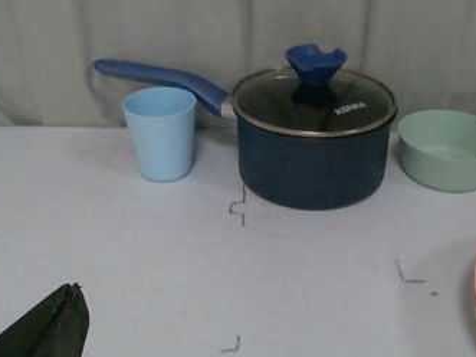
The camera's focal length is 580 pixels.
Operator: Say the blue cup is blown rightward. Does it drift toward the edge or the middle of the image?
A) the edge
B) the middle
Robot: B) the middle
Operator: Is the right half of the image free of the blue cup?
A) no
B) yes
Robot: B) yes
